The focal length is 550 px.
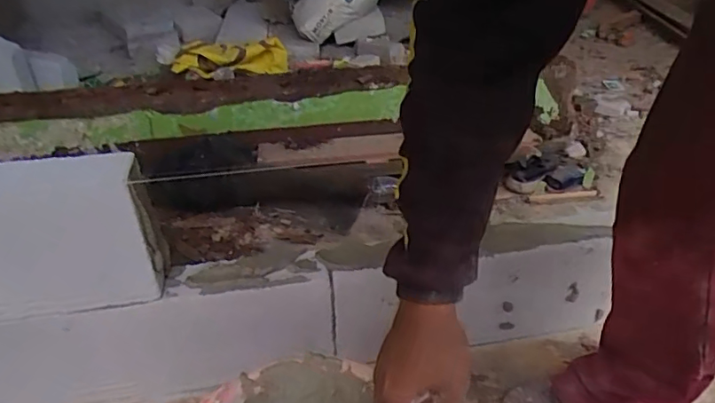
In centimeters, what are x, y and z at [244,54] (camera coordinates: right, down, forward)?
(-38.1, -49.5, 186.9)

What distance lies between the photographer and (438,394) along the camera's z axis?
0.44m

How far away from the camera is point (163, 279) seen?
80.5 centimetres

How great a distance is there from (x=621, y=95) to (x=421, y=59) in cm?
176.3

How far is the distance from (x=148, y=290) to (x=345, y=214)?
54.9 cm

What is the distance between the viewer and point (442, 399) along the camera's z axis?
0.44 metres

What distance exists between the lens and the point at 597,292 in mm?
957

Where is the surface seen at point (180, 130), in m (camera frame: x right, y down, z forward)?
(-0.455, -0.184, 1.425)

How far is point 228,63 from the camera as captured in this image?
72.07 inches

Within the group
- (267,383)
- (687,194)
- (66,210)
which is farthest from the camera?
(66,210)

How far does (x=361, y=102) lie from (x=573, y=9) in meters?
1.11

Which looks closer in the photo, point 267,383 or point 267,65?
point 267,383

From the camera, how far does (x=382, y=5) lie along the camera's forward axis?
2499mm

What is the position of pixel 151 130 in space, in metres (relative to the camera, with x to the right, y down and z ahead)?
(-0.528, -0.181, 1.419)

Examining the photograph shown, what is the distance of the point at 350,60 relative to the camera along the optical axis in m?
2.38

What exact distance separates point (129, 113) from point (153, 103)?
0.06m

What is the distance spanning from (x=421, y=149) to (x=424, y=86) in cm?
5.1

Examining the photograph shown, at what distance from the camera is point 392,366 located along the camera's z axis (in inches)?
17.85

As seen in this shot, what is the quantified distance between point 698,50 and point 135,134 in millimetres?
1265

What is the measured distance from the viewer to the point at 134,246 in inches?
53.70

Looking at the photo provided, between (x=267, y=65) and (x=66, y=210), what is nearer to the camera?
(x=66, y=210)

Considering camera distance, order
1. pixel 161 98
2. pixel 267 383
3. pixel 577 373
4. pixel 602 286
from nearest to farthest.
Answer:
pixel 267 383
pixel 577 373
pixel 602 286
pixel 161 98
